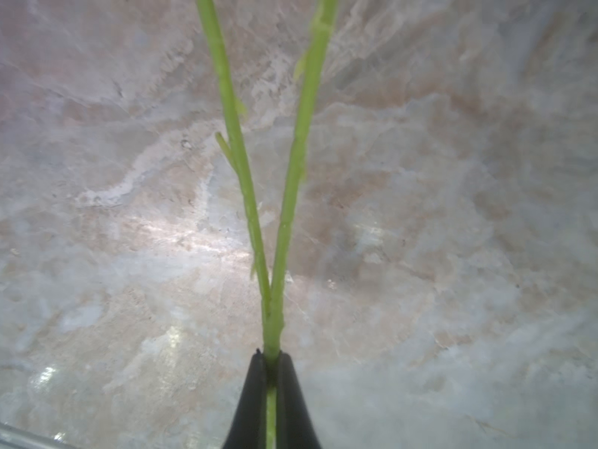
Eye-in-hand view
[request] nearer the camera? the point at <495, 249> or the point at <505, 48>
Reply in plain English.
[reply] Checking the point at <495, 249> against the point at <505, 48>, the one with less depth is the point at <505, 48>.
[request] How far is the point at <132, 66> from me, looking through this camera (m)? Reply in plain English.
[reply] The estimated depth of the point at <132, 66> from the camera is 0.098 meters.
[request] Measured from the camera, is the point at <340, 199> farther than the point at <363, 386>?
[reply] no
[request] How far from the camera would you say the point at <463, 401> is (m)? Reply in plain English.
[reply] The camera sees the point at <463, 401> at a depth of 0.149 meters.
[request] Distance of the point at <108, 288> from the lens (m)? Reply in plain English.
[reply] Looking through the camera, the point at <108, 288> is about 0.131 meters away.
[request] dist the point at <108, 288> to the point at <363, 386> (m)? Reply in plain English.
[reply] In the real scene, the point at <108, 288> and the point at <363, 386> are separated by 0.154 meters, point to point.
